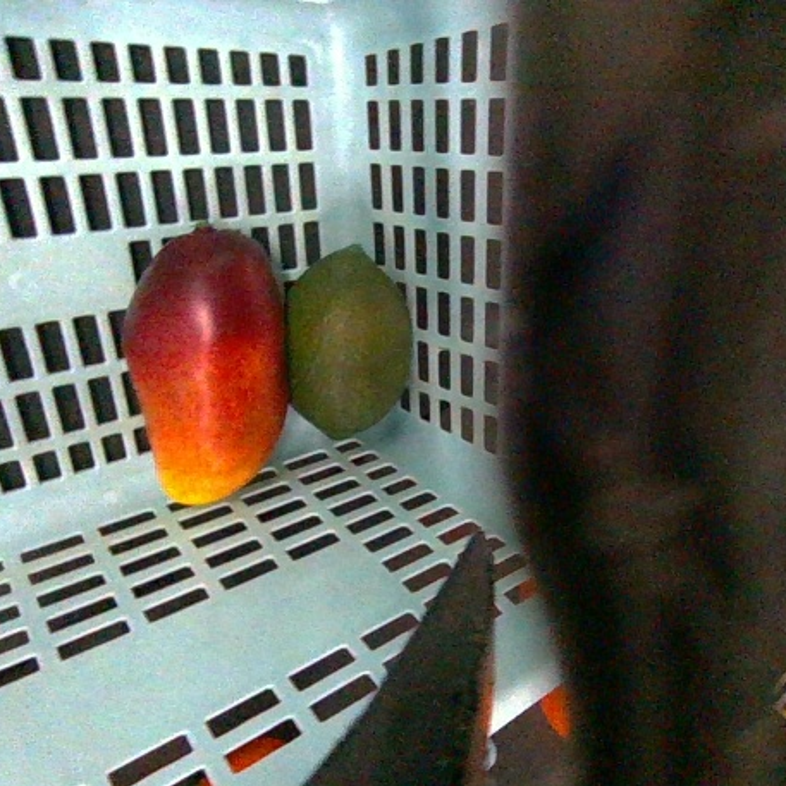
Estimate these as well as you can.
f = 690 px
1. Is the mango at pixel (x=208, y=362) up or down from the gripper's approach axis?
It's down in the gripper's frame.
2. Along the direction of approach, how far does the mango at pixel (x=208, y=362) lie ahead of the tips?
165 mm ahead.
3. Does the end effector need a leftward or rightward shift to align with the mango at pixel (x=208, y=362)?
Left for the mango at pixel (x=208, y=362).
